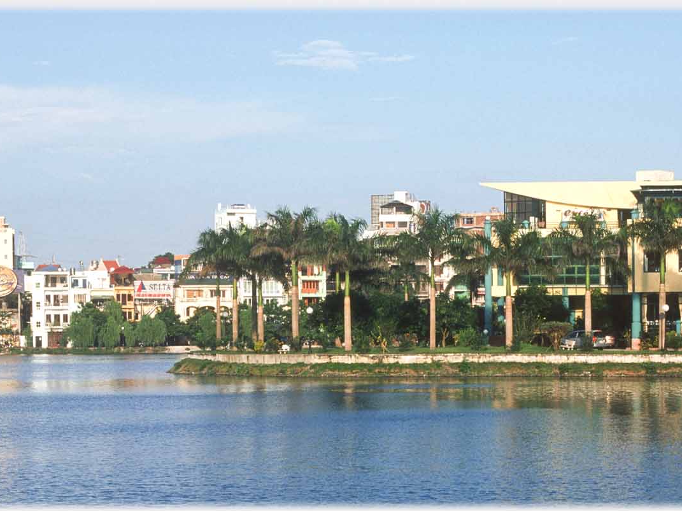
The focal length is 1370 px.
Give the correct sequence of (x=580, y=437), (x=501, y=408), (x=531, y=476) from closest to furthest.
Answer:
(x=531, y=476) < (x=580, y=437) < (x=501, y=408)

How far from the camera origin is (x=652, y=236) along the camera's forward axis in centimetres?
7751

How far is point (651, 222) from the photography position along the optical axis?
3066 inches

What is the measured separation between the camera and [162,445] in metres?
48.1

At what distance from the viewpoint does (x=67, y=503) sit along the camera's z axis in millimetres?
36478

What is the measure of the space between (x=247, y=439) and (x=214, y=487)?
1064cm

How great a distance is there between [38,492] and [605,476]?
15789 mm

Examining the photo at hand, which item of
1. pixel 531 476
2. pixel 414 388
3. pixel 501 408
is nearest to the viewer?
pixel 531 476

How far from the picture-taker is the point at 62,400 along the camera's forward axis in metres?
70.5

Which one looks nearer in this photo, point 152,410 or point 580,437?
point 580,437

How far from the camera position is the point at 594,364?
244 ft

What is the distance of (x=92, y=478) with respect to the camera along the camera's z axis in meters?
40.5

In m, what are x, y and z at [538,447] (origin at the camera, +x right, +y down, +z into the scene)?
(6.55, 6.39, 45.14)

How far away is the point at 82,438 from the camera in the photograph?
50971 millimetres

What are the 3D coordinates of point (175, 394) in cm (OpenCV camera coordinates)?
(-857, 721, 7177)

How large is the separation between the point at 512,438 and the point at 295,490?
12.2 meters

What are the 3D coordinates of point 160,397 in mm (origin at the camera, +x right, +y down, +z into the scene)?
(-9097, 7165, 69800)

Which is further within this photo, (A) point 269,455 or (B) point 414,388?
(B) point 414,388

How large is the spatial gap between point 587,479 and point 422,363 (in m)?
39.8

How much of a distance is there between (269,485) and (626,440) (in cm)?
1376

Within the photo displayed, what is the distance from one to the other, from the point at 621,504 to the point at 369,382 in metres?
41.1

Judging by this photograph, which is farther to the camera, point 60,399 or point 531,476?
point 60,399

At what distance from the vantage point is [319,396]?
217 feet
